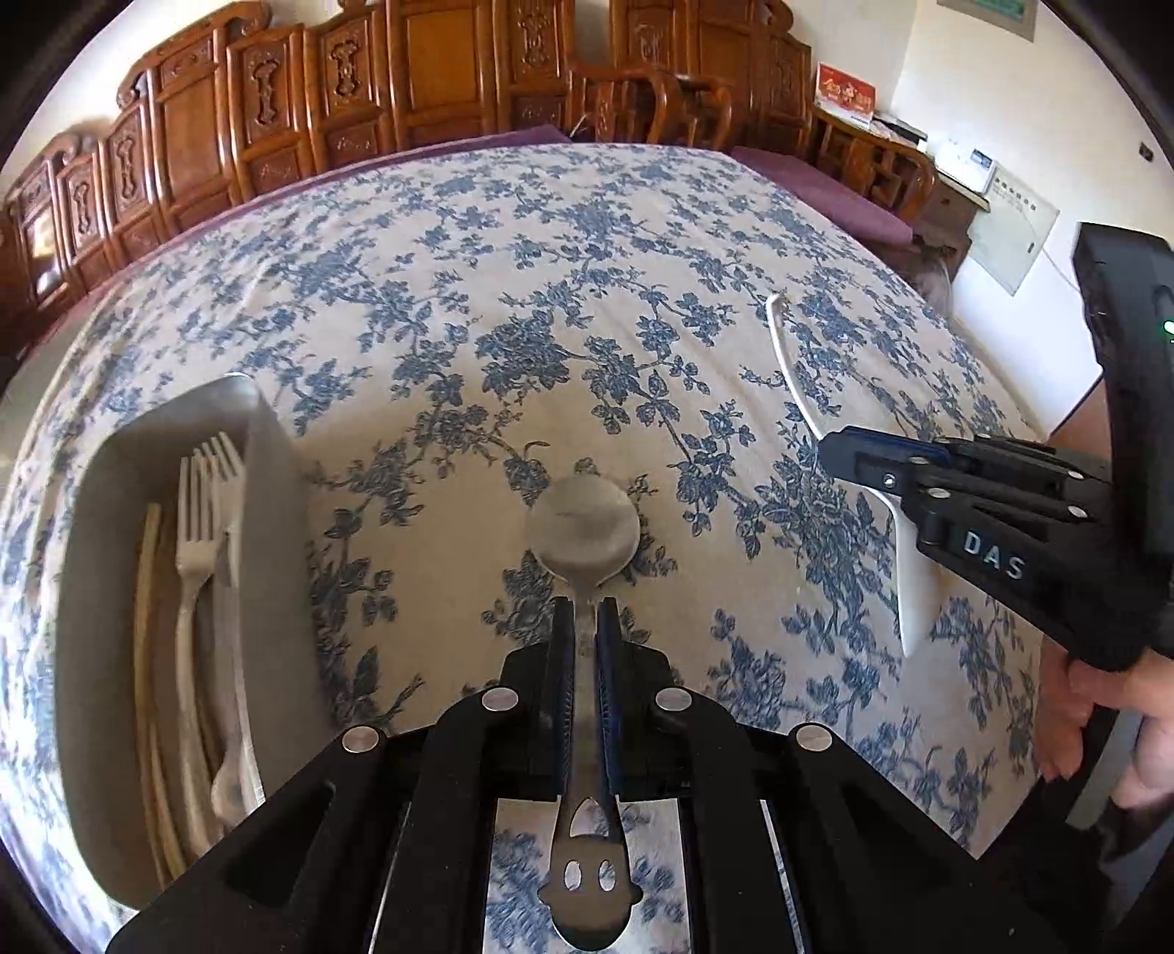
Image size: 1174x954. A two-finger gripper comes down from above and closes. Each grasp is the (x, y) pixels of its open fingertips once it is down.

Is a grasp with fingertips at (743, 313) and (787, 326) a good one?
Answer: Yes

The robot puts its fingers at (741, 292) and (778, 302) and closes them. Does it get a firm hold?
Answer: No

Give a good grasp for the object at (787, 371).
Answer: [[745, 324], [787, 337]]

